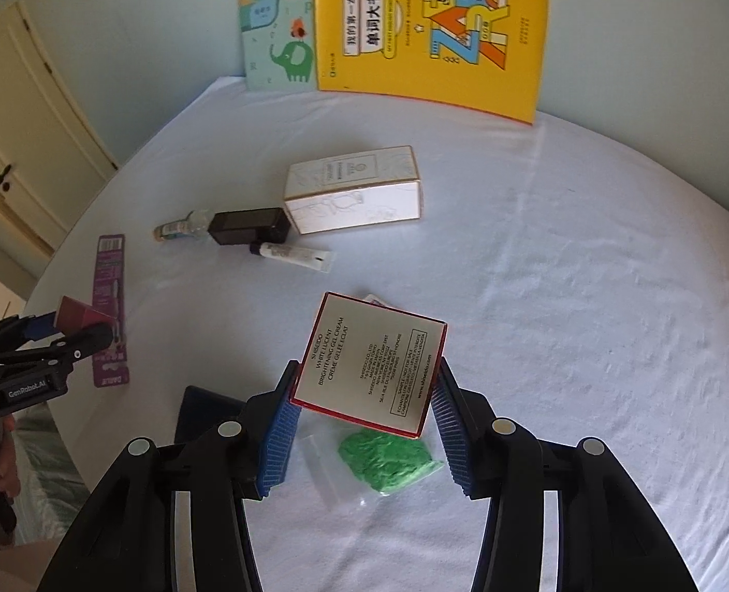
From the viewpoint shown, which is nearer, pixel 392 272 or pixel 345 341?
pixel 345 341

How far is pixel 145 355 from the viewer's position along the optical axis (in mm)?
249

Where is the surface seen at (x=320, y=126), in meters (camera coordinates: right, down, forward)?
(-0.059, -0.223, 0.372)

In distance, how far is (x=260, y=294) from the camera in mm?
259

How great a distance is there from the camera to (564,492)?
57mm

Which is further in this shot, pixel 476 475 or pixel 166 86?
pixel 166 86

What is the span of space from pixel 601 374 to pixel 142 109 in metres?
1.447

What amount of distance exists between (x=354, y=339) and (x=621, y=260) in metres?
0.269

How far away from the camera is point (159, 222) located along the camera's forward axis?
1.110 ft

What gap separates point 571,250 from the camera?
0.764 feet

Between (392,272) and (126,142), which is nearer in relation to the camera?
(392,272)

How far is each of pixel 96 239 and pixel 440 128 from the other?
0.529 metres

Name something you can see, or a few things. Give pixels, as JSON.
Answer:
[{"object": "door", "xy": [15, 149]}]

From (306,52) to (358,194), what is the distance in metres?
0.359

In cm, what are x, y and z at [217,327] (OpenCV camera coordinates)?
(-12.6, 2.7, 25.1)

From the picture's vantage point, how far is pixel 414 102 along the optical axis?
14.64 inches

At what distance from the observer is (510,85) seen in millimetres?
298

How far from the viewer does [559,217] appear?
0.250 m
